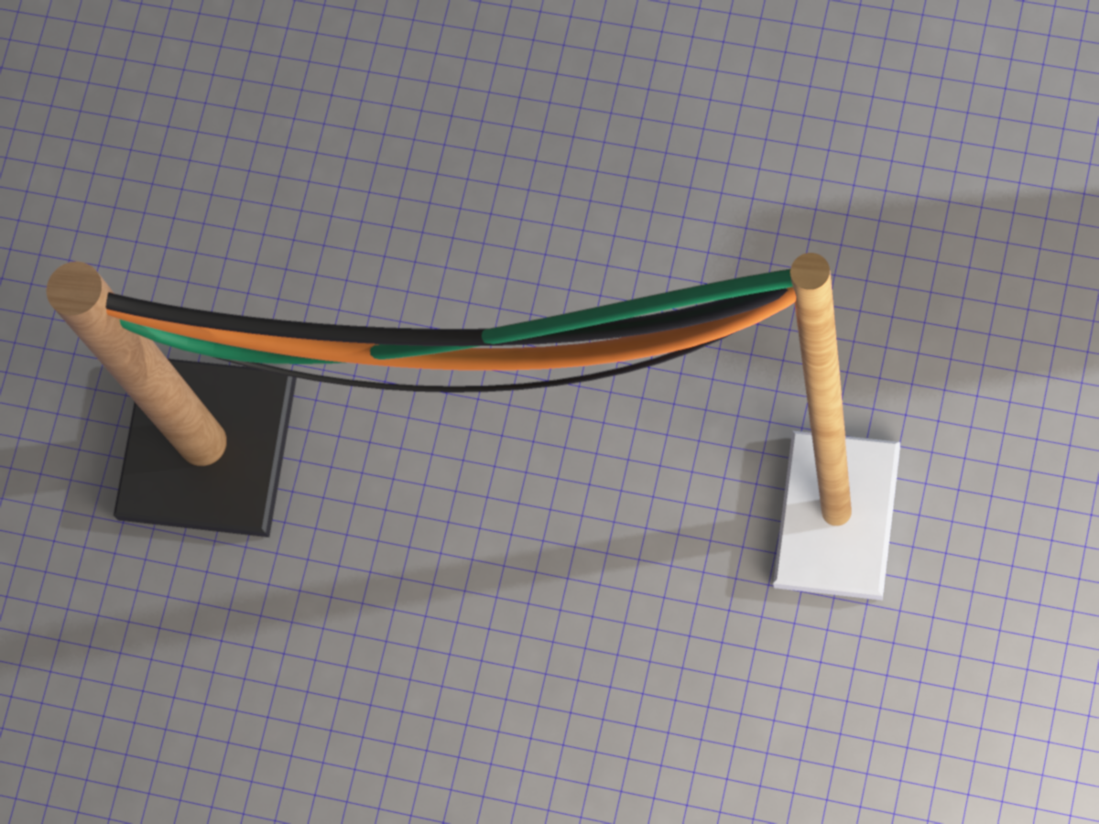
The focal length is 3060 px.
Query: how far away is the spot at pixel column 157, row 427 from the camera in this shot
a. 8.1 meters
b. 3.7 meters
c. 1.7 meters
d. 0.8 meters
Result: c.
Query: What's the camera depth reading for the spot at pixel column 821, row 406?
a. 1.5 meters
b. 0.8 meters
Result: a.
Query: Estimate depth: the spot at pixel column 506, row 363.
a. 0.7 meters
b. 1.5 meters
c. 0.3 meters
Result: b.
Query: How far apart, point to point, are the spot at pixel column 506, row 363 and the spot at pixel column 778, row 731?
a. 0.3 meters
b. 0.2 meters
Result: a.
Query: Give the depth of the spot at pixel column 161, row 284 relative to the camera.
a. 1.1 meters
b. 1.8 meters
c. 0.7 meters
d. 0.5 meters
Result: b.
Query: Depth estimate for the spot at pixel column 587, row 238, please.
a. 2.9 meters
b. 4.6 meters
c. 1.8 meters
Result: c.
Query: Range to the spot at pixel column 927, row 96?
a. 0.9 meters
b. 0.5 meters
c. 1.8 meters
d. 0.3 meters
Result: c.
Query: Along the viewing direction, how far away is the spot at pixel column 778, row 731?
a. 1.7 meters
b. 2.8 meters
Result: a.
